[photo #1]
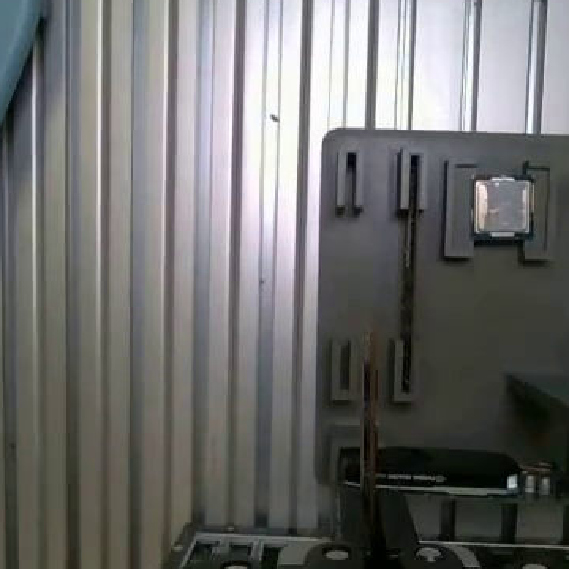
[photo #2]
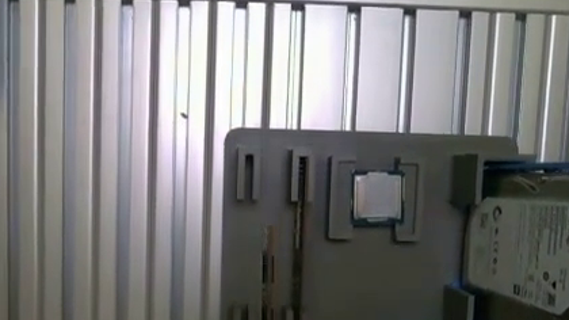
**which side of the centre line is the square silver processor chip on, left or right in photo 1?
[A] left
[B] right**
[B] right

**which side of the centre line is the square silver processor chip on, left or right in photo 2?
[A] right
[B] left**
[A] right

